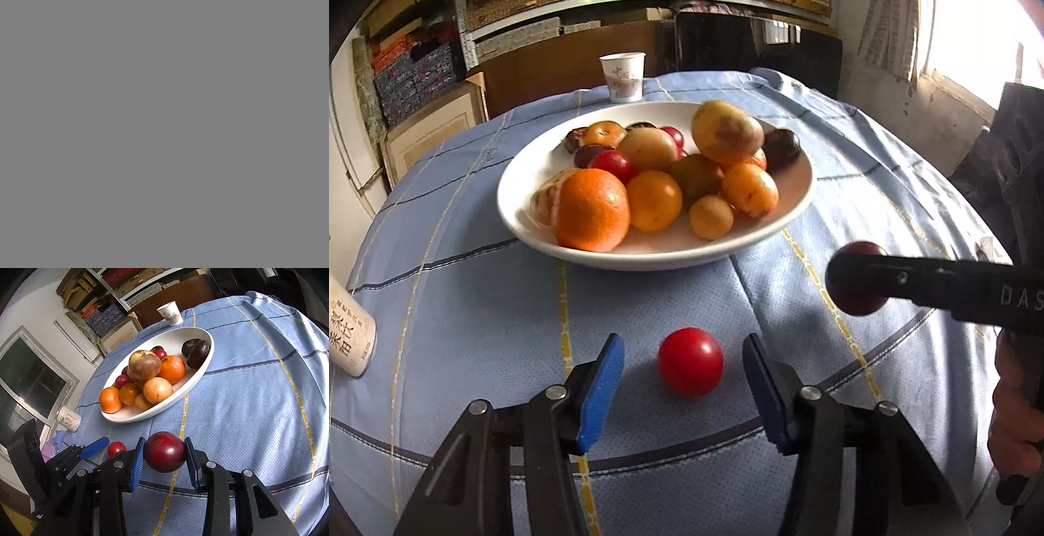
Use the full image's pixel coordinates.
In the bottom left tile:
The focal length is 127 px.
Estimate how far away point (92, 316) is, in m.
1.10
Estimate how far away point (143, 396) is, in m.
0.18
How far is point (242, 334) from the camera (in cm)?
19.2
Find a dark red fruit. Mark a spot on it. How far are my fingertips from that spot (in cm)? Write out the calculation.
Where the fingertips would meet: pixel (166, 443), depth ≈ 12.9 cm
Dark red fruit: pixel (164, 451), depth ≈ 10.2 cm
Ahead = object depth − fingertip depth = 10.2 − 12.9 = -2.7 cm
Right of the fingertips ≈ -0.2 cm
Down from the fingertips ≈ -0.1 cm
Total distance = √(ahead² + right² + down²) = √((-2.7)² + (-0.2)² + (-0.1)²) = 2.7 cm
